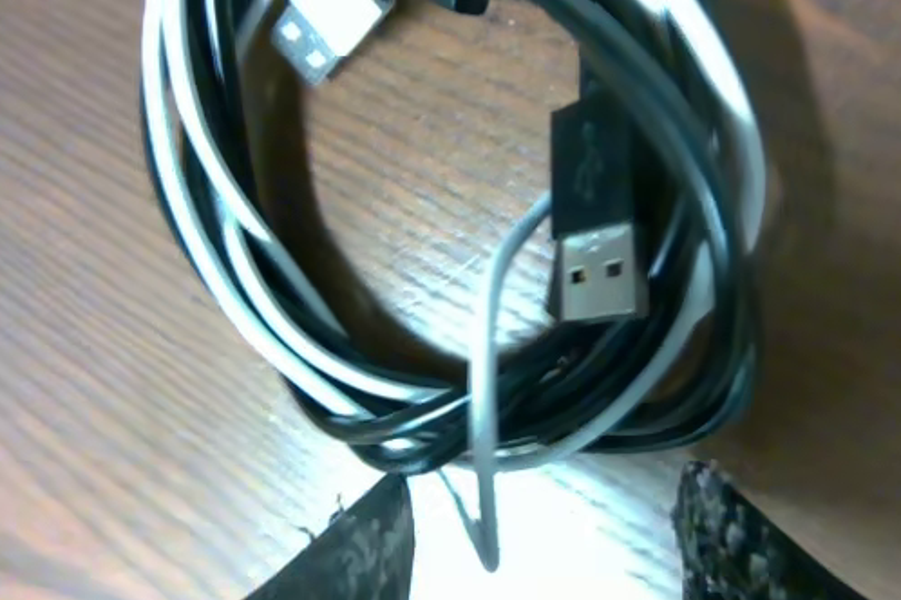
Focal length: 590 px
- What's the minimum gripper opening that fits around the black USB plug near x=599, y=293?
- 1.3 cm.
